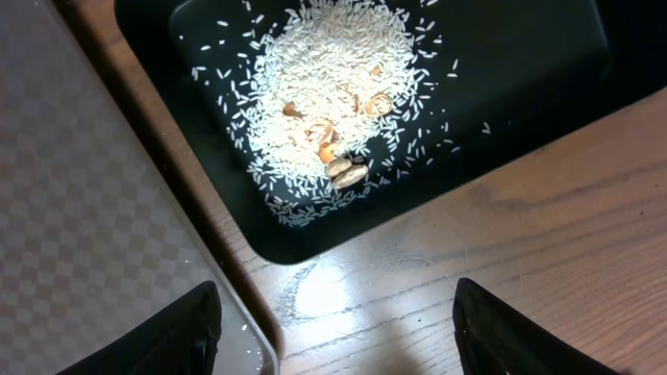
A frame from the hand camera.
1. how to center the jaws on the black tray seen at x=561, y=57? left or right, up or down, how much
149 millimeters right, 57 millimeters up
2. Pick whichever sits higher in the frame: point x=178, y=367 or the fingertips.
the fingertips
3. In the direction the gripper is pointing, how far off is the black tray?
162 millimeters
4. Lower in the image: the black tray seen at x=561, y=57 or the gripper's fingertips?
the gripper's fingertips
